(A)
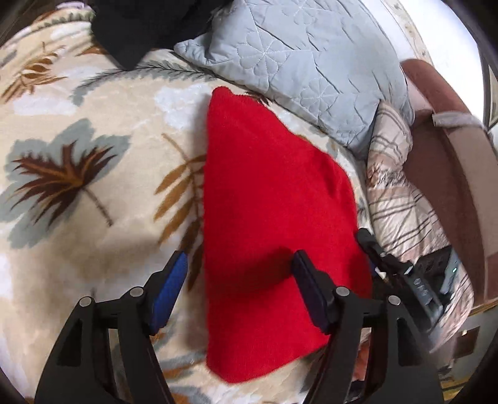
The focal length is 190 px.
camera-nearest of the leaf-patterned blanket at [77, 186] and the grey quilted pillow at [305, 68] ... leaf-patterned blanket
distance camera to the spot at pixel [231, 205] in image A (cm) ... 13.9
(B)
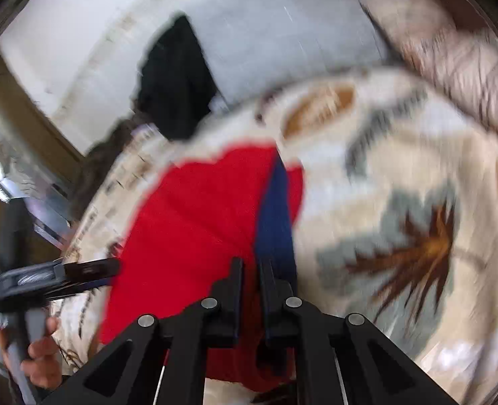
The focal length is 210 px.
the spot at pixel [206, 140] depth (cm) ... 41.7
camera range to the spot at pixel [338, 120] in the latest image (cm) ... 26.2
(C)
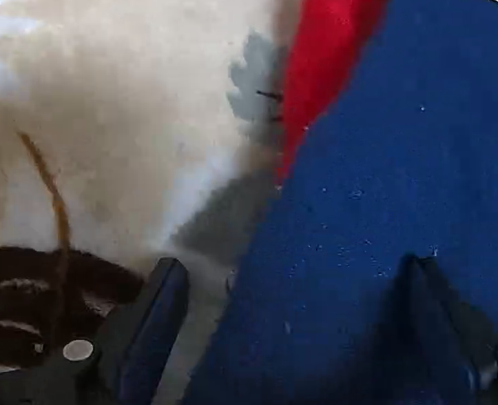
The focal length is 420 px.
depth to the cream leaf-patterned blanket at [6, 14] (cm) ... 12.8
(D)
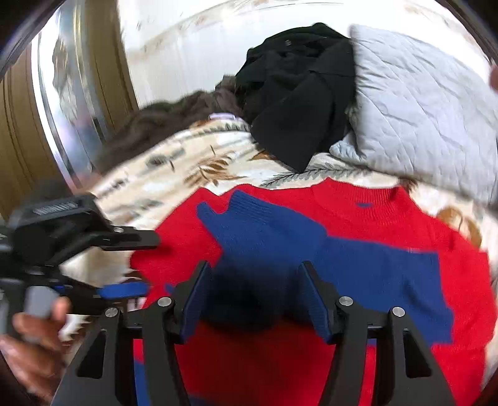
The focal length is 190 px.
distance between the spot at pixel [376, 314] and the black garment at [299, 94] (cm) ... 35.3
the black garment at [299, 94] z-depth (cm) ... 29.6
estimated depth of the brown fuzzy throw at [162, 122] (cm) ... 53.3
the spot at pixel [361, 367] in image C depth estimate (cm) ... 10.1
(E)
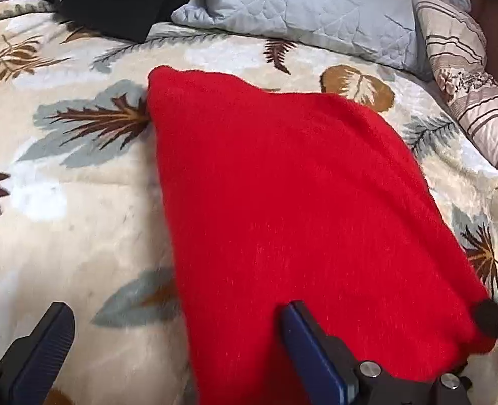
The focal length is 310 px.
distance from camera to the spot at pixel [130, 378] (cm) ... 12.9
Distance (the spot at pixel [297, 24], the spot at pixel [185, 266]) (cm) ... 44.2
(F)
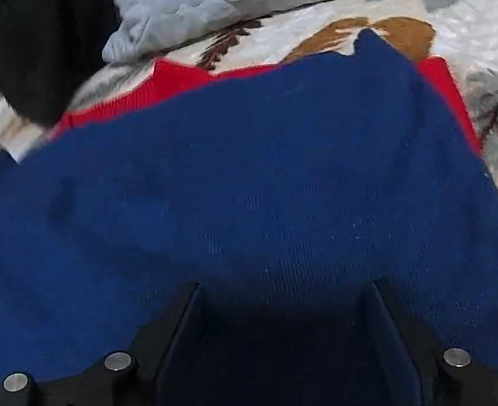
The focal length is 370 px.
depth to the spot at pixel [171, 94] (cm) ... 24.4
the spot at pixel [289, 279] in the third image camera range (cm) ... 10.4
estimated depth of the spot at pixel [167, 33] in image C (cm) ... 14.7
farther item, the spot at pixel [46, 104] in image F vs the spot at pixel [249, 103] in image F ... spot at pixel [46, 104] in image F
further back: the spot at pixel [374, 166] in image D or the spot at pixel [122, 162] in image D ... spot at pixel [122, 162] in image D
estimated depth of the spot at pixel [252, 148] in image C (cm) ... 14.1
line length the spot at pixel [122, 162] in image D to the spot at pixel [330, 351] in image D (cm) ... 68.8
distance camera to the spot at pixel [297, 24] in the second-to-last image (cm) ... 42.9
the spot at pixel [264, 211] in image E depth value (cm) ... 13.9
